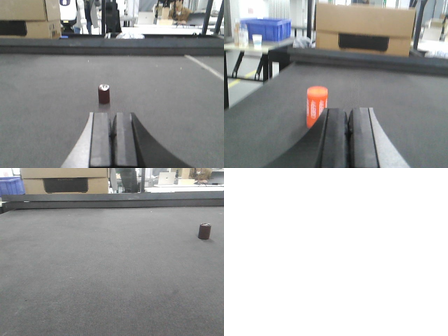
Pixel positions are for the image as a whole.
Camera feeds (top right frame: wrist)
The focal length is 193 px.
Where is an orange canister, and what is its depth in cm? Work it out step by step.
Location: (317, 106)
Edge pixels: (306, 106), (326, 107)
Span in the image = sqrt((326 - 306)^2 + (107 - 106)^2) = 20 px
Physical span ≈ 4.3 cm
Depth = focal length * physical span / span in the image = 193 * 4.3 / 20 = 41.5 cm
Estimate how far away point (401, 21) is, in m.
0.90
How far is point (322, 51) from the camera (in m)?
0.92
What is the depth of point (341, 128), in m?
0.09
